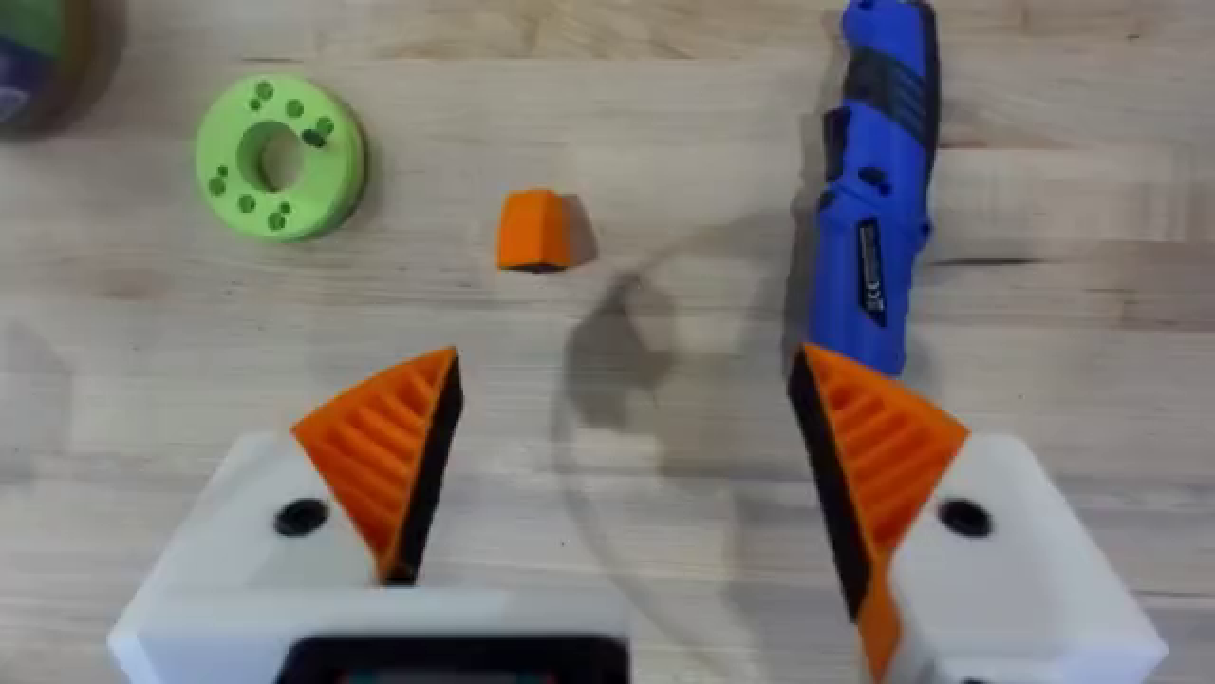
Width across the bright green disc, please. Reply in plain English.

Around 91 mm, I'd say.

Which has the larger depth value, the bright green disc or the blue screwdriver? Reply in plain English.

Farther: the bright green disc

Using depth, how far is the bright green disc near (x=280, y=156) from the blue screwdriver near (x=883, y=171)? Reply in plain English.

~318 mm

